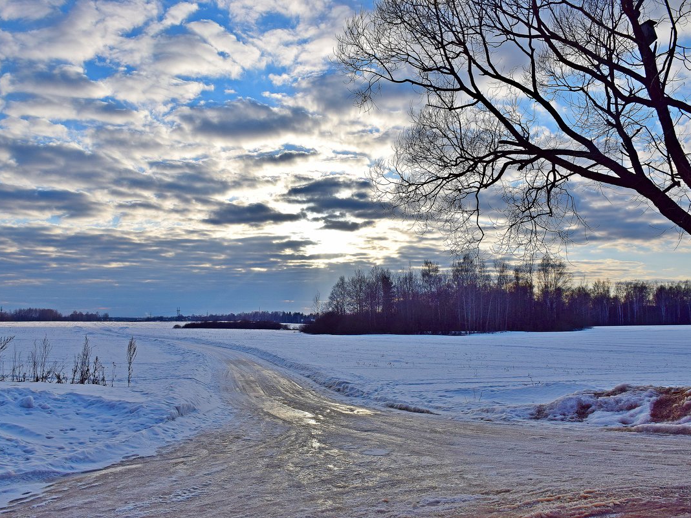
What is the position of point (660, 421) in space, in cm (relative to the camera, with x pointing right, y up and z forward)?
(708, -366, 1135)

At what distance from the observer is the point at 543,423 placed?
11.5 metres

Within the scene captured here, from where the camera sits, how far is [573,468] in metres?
7.25

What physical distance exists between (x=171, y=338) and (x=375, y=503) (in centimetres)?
5626

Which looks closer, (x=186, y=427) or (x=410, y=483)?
(x=410, y=483)

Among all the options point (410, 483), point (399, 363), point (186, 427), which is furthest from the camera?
point (399, 363)

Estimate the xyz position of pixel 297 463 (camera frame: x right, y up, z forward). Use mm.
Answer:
(-752, -3174, 7656)

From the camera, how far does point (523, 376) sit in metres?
20.8

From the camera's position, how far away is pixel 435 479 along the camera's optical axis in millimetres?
6658

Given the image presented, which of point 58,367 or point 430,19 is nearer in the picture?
point 430,19

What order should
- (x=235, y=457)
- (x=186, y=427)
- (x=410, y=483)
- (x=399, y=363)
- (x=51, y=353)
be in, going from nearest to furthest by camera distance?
(x=410, y=483)
(x=235, y=457)
(x=186, y=427)
(x=399, y=363)
(x=51, y=353)

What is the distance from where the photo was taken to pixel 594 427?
11047mm

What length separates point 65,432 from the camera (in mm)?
9445

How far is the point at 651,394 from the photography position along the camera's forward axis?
13.0 meters

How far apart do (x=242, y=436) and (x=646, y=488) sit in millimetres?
6832

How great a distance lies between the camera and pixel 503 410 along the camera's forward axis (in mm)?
12960

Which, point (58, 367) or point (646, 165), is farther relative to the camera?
point (58, 367)

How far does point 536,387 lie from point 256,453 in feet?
36.8

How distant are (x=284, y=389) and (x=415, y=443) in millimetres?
8830

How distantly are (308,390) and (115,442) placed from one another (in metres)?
8.73

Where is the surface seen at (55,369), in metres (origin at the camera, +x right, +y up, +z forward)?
(-13.30, -5.09, 22.34)

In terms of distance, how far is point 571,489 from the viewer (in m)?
6.06

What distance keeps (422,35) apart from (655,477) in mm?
7455
